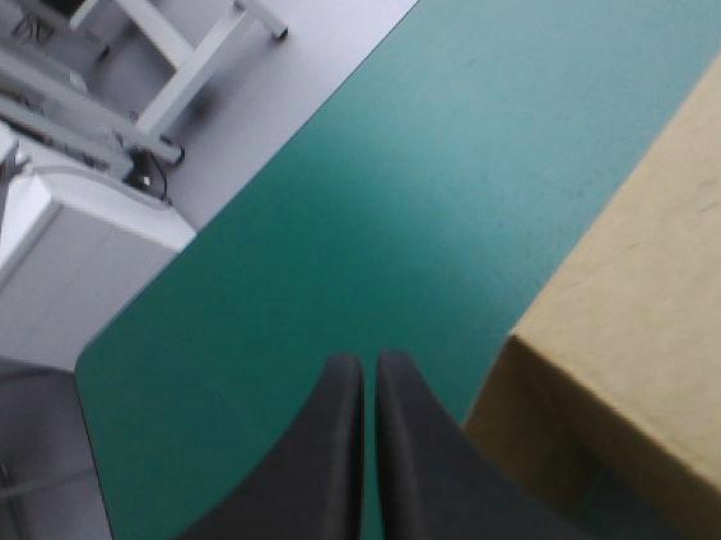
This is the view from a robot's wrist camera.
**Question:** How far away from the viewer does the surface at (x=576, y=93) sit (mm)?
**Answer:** 484

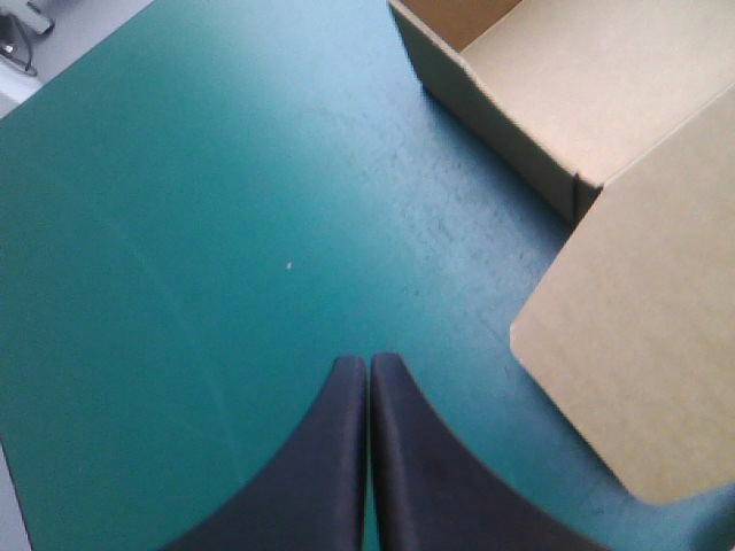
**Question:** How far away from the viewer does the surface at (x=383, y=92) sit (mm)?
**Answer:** 492

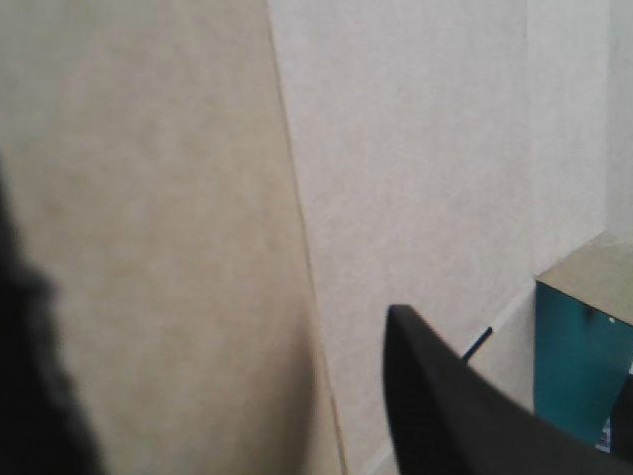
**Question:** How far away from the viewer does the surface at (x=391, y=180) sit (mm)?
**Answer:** 180

